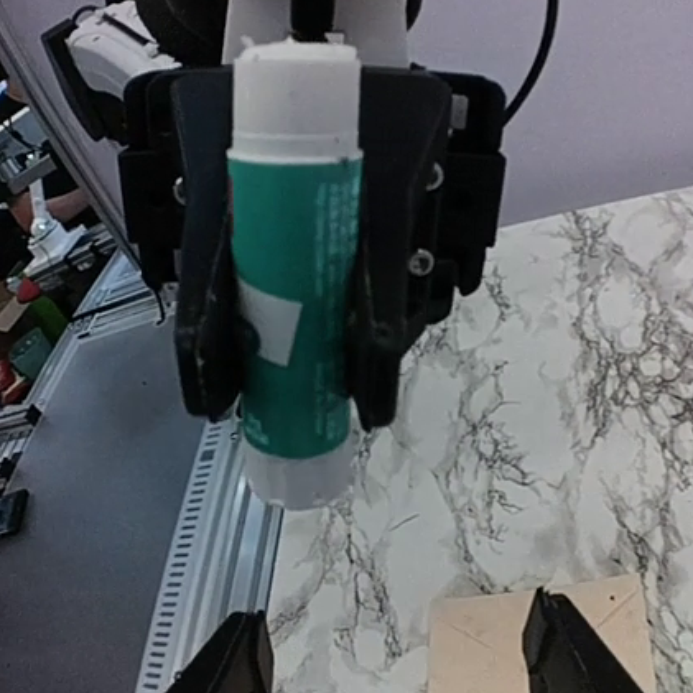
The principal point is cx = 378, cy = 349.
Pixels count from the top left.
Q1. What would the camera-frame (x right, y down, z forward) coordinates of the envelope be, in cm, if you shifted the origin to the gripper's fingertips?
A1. 7.1, 17.8, 26.7

